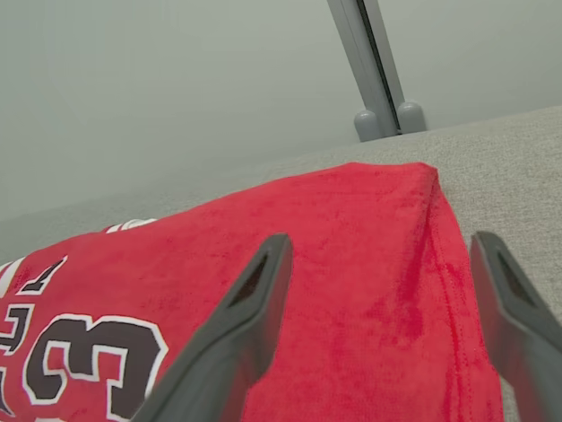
Query: Work out how far pixel [311, 150] is from the camera's viewpoint.
Result: about 75.5 centimetres
Query: For this photo, is pixel [200, 24] or pixel [549, 128] closer to the camera?
Result: pixel [549, 128]
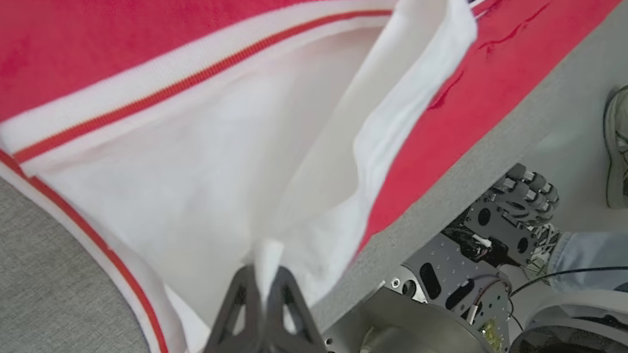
Query: Work out how far pixel [591, 151] is from the camera's viewpoint.
Result: about 75.1 centimetres
